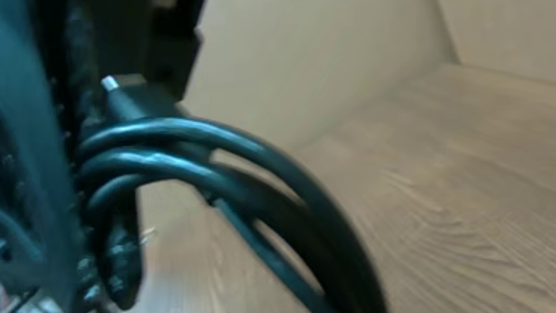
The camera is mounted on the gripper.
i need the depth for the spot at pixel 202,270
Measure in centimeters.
About 73.3 centimeters.

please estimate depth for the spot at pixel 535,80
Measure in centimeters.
Maybe 68.9 centimeters.

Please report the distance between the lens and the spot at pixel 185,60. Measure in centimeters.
Somewhere near 18.0 centimeters.

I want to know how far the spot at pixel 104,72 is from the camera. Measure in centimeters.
I'd estimate 12.0 centimeters.

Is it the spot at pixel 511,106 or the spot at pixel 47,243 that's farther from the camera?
The spot at pixel 511,106 is farther.

